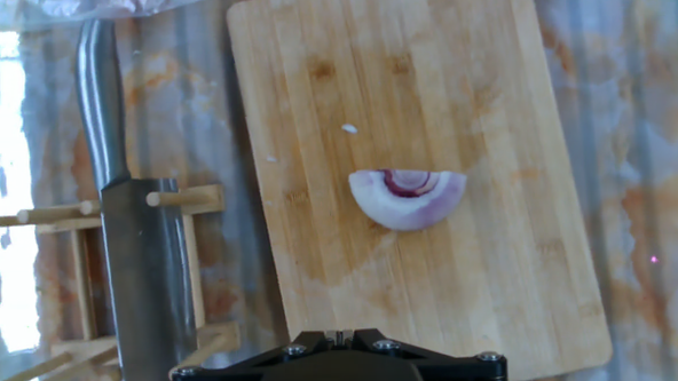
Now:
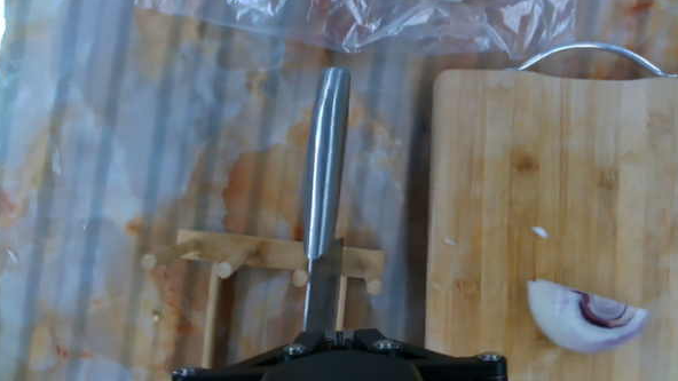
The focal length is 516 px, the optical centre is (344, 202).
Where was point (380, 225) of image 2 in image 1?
[216, 163]
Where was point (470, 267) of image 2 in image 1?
[295, 177]
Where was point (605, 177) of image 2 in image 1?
[399, 63]
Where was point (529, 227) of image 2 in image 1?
[339, 126]
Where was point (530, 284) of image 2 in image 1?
[350, 177]
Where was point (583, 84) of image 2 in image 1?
out of view
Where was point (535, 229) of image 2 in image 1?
[345, 127]
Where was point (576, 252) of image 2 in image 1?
[388, 138]
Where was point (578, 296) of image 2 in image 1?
[381, 174]
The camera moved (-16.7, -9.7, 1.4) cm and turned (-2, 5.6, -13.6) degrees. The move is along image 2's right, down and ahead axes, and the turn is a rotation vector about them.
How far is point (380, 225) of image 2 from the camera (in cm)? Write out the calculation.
Match in image 1: (216, 163)
Lens distortion: small
With the camera's turn undone = (216, 163) rotated by (2, -5.6, 13.6) degrees = (176, 107)
Parallax in x = 176 - 380 = -204 px
Pixels from centre = 176 - 344 = -168 px
Depth = (focal length × move right - pixels from centre × move ahead) / parallax = (516 × (-16.7) - (-168) × 1.4) / (-204) = (-8617.2 - (-235.2)) / (-204) = -8382 / (-204) = 41.1 cm
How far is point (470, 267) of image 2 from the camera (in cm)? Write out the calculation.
Match in image 1: (295, 177)
Lens distortion: small
With the camera's turn undone = (295, 177) rotated by (2, -5.6, 13.6) degrees = (253, 142)
Parallax in x = 253 - 470 = -217 px
Pixels from centre = 253 - 344 = -91 px
Depth = (focal length × move right - pixels from centre × move ahead) / parallax = (516 × (-16.7) - (-91) × 1.4) / (-217) = (-8617.2 - (-127.4)) / (-217) = -8489.8 / (-217) = 39.1 cm
